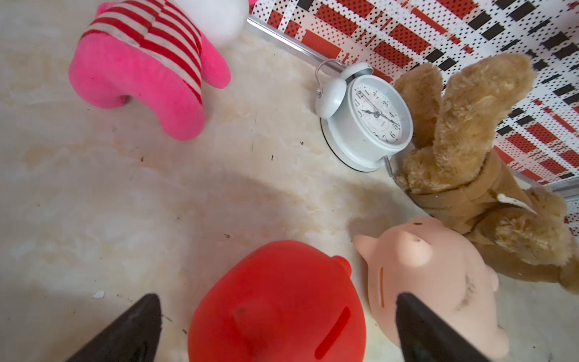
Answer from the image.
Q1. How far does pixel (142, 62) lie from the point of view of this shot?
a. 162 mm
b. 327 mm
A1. a

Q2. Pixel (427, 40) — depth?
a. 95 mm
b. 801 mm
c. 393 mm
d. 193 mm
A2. c

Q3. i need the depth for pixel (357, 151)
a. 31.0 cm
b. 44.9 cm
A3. a

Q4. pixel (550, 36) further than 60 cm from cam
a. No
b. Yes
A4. a

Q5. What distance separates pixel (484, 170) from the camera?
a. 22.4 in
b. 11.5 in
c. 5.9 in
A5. b

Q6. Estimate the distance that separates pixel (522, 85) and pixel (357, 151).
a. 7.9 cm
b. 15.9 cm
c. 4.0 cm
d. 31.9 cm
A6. b

